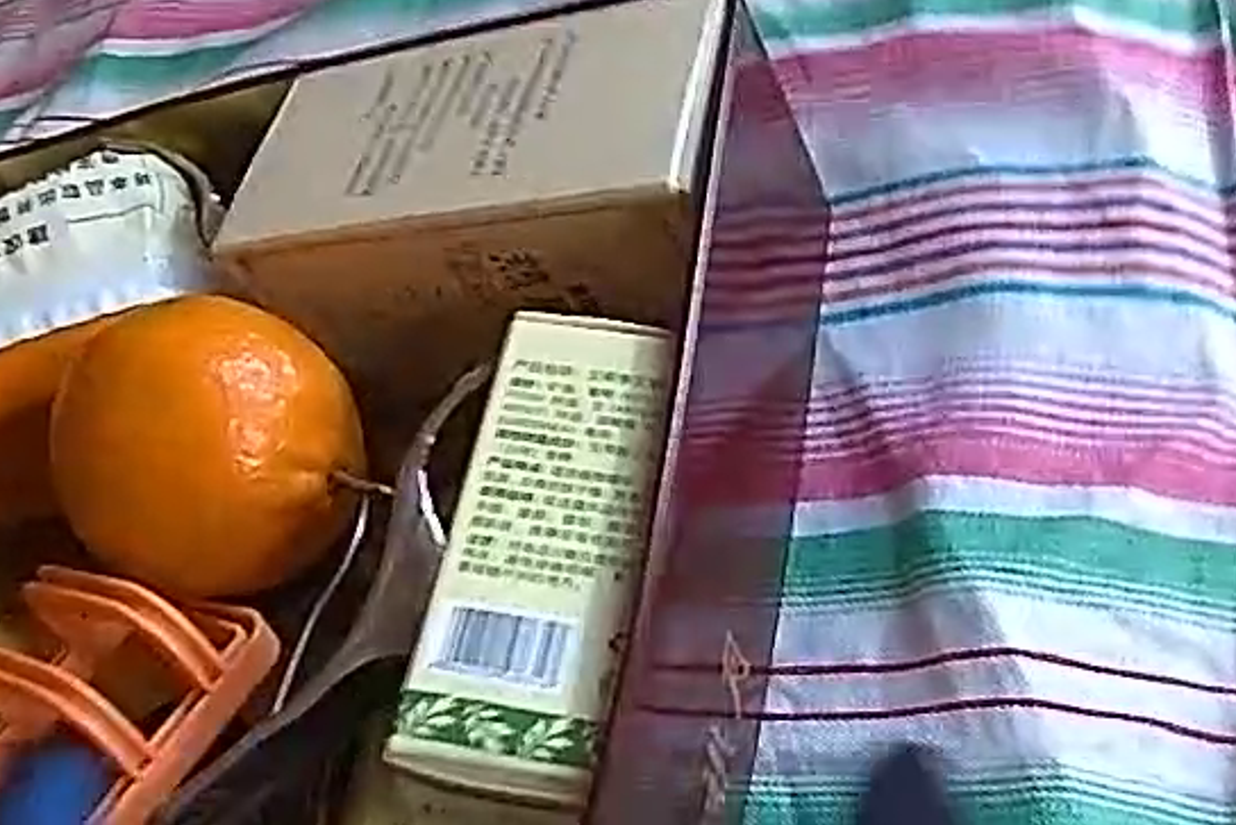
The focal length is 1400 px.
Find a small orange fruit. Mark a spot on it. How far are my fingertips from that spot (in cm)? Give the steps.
Where the fingertips would meet: at (478, 771), depth ~ 12.9 cm
Small orange fruit: at (212, 439), depth ~ 21.7 cm
Ahead = object depth - fingertip depth = 21.7 - 12.9 = 8.8 cm
Right of the fingertips ~ -4.1 cm
Down from the fingertips ~ -2.8 cm
Total distance = sqrt(ahead**2 + right**2 + down**2) = sqrt(8.8**2 + (-4.1)**2 + (-2.8)**2) = 10.1 cm
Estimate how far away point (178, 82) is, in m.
0.415
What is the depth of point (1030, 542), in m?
0.199
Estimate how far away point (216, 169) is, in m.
0.308
